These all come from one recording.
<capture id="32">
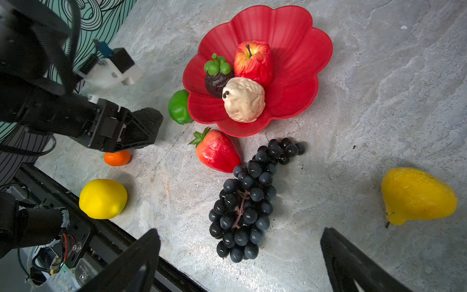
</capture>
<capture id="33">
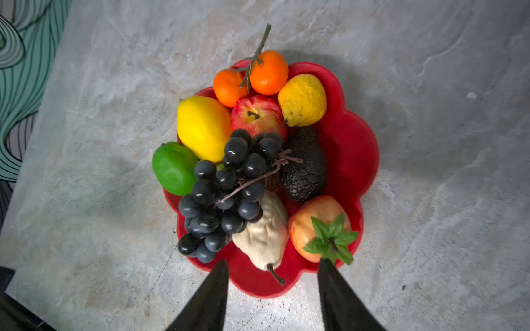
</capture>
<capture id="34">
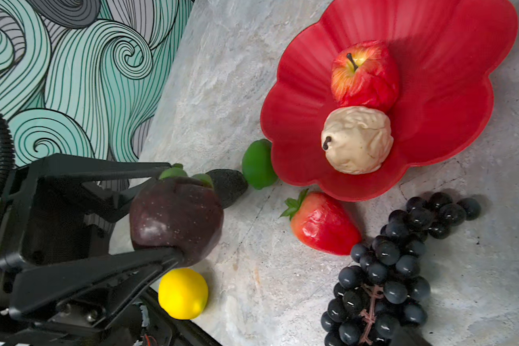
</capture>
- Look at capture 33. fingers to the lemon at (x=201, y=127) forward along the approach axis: 0.14 meters
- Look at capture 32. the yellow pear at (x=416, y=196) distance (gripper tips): 0.18 meters
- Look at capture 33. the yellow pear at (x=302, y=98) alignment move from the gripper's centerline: 0.03 meters right / 0.06 meters up
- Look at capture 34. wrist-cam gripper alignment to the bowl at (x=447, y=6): 0.19 meters right / 0.12 meters up
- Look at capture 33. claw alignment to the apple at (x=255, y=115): 0.02 meters left / 0.04 meters up
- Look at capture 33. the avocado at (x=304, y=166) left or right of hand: right
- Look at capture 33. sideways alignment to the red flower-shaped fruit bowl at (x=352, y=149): 0.09 meters right
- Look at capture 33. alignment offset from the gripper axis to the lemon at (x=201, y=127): 0.08 meters left / 0.03 meters up
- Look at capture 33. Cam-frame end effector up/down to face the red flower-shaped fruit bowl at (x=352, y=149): up
